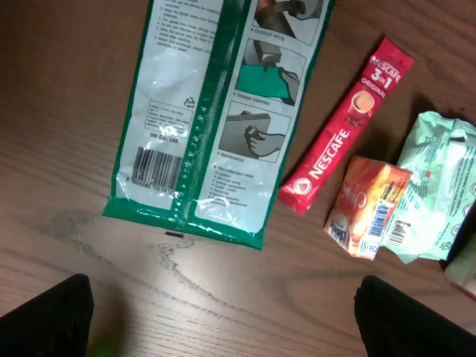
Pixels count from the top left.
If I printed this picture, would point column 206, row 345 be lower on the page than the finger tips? Yes
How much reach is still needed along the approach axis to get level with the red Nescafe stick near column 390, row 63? 20.1 cm
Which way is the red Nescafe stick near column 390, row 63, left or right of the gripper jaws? Right
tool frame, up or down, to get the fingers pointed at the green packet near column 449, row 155 Down
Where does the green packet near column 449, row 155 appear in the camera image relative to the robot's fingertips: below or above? Above
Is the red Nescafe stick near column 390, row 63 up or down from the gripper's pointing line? Up
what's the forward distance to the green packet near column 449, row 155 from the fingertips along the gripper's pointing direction 17.5 cm
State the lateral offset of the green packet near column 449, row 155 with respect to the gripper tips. Right 18.8 cm
